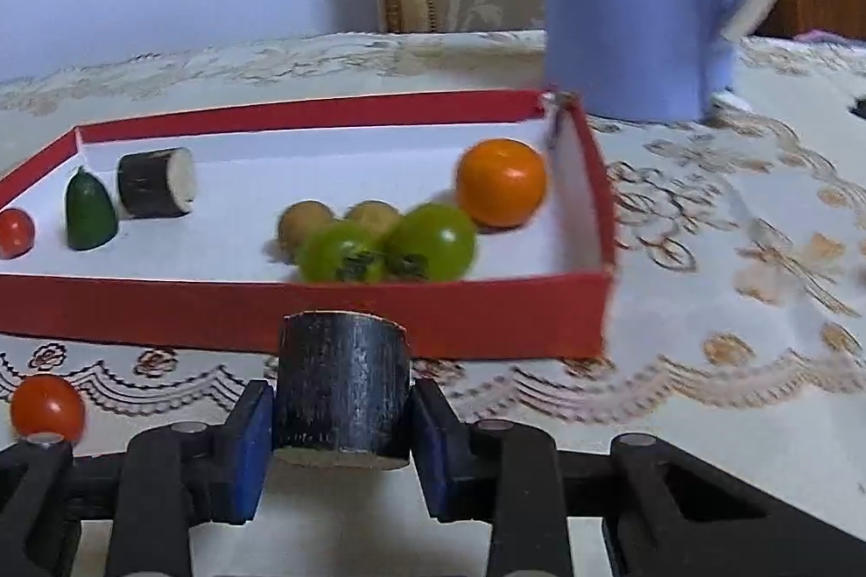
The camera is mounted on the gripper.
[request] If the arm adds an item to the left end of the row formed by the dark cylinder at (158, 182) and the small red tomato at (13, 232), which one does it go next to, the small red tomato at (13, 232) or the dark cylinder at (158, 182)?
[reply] the small red tomato
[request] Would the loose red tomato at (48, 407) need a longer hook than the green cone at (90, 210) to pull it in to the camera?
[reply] no
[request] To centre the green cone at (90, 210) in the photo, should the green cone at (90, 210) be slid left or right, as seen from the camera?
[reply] right
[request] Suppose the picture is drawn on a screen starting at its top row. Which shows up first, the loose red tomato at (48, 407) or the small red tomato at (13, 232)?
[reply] the small red tomato
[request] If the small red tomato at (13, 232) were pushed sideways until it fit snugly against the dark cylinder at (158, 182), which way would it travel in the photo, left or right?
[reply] right
